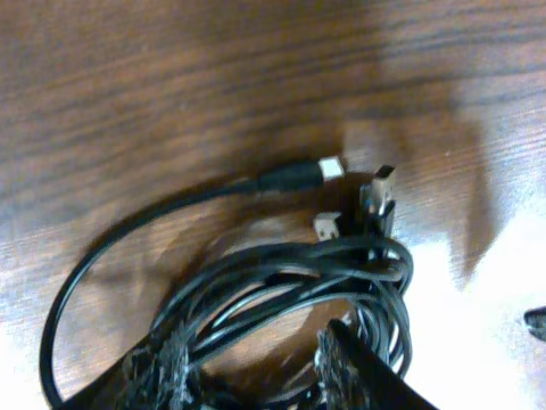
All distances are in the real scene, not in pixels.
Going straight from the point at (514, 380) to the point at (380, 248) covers 17 cm.
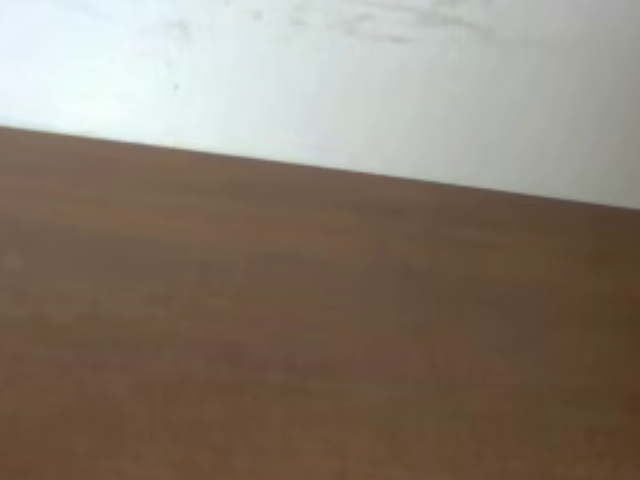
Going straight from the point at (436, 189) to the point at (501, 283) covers 14 cm.
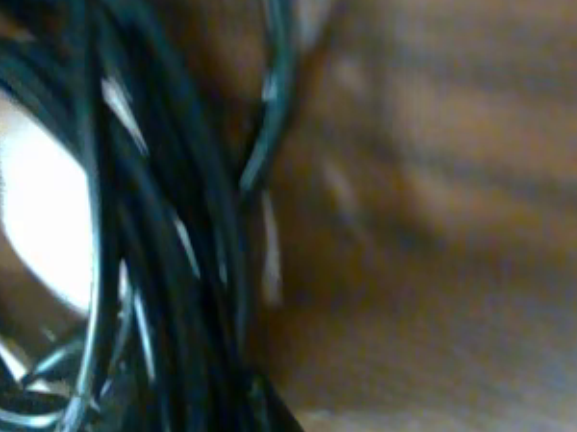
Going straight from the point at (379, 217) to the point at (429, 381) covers 2 cm.
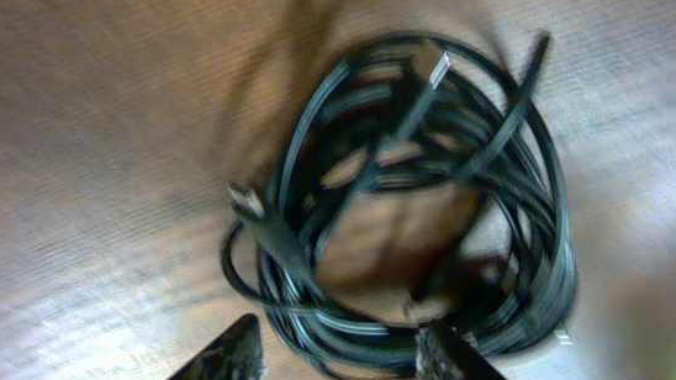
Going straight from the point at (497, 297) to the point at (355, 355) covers 6 cm.
